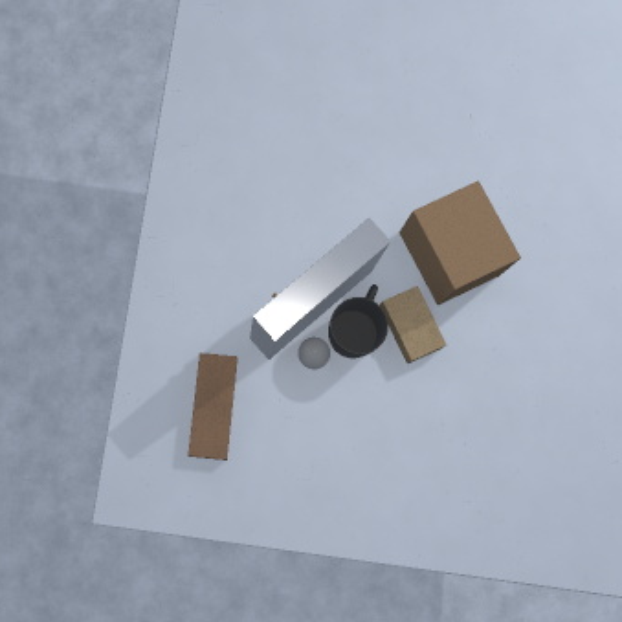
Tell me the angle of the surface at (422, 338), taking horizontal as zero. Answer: 0°
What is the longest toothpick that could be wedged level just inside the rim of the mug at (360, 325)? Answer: 3in
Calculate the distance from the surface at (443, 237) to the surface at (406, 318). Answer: 5in
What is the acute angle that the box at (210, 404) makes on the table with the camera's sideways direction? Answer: 85°
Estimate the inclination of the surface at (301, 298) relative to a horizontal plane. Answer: 1°
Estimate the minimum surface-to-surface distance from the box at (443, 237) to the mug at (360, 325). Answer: 3in
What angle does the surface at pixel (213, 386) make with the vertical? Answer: 90°
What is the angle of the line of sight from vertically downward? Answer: 13°
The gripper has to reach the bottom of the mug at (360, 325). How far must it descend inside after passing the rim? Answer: 2in
